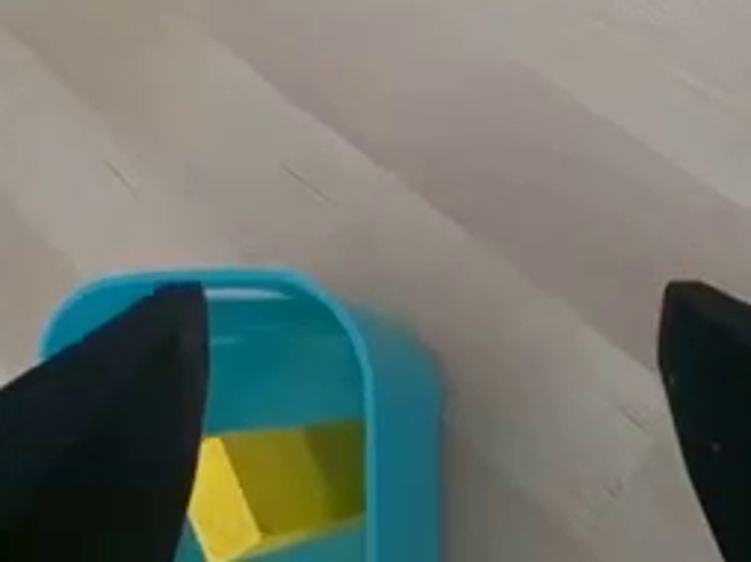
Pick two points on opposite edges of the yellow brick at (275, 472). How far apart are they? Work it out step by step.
Real size ≈ 2.7 cm
Edges: (271, 429), (283, 544)
Size in pixels = sqrt((283 - 271)^2 + (544 - 429)^2) = 116 px
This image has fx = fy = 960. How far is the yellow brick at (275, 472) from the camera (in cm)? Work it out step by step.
Distance = focal length * real size / size in pixels = 960 * 2.7 / 116 = 22.3 cm
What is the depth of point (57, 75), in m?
0.356
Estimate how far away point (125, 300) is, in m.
0.255
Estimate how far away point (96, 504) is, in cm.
7.1
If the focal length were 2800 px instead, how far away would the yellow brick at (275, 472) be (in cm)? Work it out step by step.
Distance = focal length * real size / size in pixels = 2800 * 2.7 / 116 = 65.2 cm
